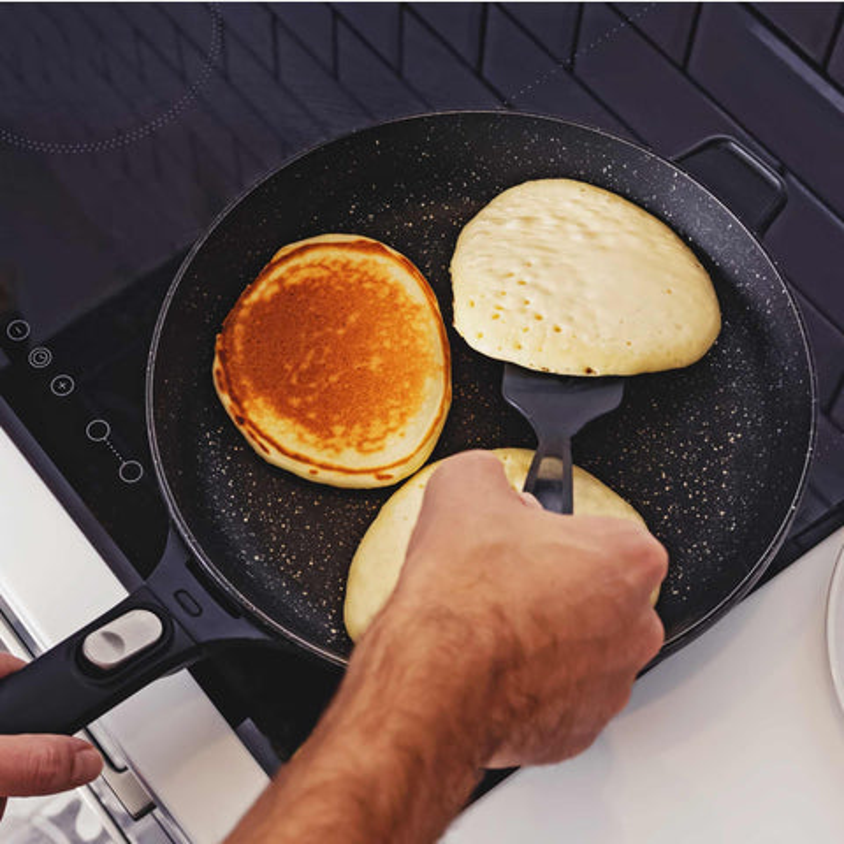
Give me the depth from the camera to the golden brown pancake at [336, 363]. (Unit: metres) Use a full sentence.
The golden brown pancake at [336, 363] is at a depth of 0.66 m.

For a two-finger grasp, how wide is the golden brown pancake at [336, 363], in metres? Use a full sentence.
A grasp on the golden brown pancake at [336, 363] requires a jaw opening of about 0.10 m.

